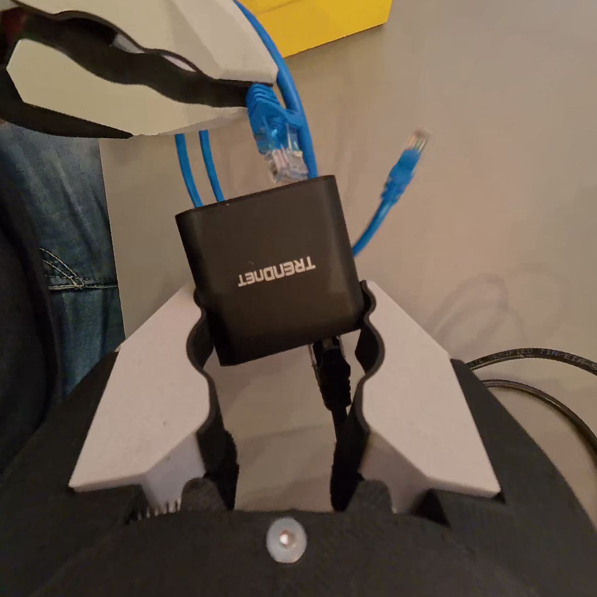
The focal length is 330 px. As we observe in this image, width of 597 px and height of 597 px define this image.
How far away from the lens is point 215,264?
10.4 centimetres

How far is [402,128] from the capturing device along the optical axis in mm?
321

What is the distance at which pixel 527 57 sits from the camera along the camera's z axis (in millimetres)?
332

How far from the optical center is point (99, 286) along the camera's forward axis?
1.076 feet

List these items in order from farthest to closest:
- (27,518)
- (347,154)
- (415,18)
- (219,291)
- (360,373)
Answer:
(415,18), (347,154), (360,373), (219,291), (27,518)

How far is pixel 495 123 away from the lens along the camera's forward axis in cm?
31.4

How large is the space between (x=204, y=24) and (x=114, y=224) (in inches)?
10.24

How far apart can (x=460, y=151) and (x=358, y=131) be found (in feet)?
0.306

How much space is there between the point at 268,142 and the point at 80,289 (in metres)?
0.288

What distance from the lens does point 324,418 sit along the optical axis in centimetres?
25.2

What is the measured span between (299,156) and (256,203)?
0.079 feet

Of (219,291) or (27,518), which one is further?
(219,291)

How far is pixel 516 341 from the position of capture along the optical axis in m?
0.258

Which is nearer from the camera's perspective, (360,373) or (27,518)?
(27,518)

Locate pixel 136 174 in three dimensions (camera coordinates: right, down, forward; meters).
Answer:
(-0.162, -0.123, 0.331)

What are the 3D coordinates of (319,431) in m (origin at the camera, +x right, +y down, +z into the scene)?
(0.015, 0.101, 0.249)

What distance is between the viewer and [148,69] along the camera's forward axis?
0.396ft

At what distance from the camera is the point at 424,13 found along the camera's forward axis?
0.358 meters

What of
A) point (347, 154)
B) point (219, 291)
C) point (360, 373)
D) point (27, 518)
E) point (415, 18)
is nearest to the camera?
point (27, 518)

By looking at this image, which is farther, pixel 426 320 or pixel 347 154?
pixel 347 154

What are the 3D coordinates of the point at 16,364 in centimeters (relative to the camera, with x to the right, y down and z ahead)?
(-21.3, 5.0, 24.1)

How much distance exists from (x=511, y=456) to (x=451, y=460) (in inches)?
0.49
